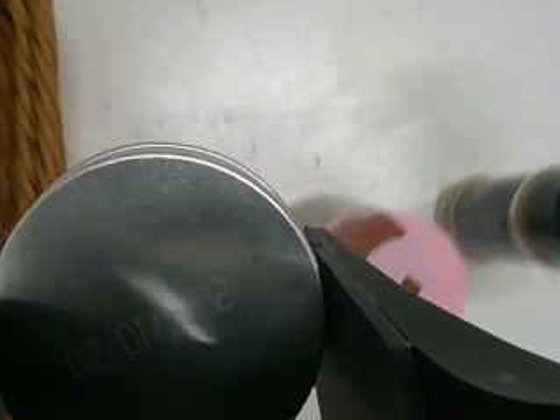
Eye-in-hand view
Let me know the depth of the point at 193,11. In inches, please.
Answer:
12.7 inches.
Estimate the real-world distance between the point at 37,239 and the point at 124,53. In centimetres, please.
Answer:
22.1 centimetres.
